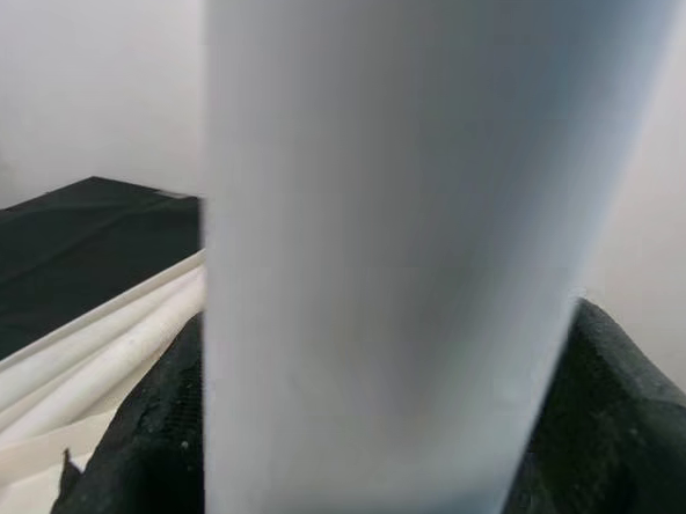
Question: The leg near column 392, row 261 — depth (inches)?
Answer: 2.2 in

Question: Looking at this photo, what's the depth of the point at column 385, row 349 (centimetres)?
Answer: 6.2 cm

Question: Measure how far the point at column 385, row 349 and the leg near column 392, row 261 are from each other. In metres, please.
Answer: 0.012 m

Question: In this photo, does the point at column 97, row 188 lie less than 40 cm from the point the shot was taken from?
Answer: Nope

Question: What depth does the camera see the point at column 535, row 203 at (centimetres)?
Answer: 5.7 cm

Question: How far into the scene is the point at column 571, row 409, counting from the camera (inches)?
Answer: 2.7 in

